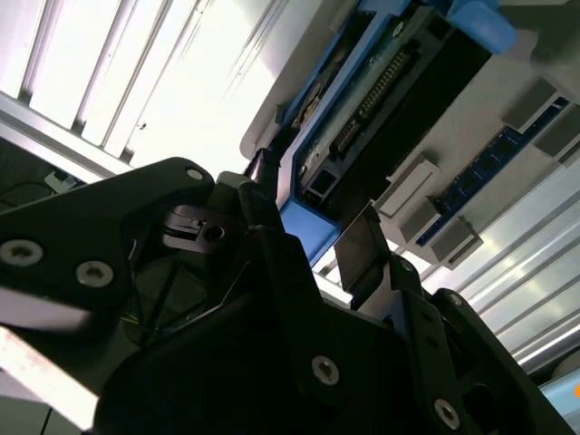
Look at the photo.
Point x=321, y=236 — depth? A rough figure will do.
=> I'd estimate 13 centimeters.
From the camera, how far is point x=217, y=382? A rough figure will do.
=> It's 6 centimeters away.
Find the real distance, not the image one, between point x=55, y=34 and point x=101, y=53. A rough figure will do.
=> Looks like 3 centimeters.
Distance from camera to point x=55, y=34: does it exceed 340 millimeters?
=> No.
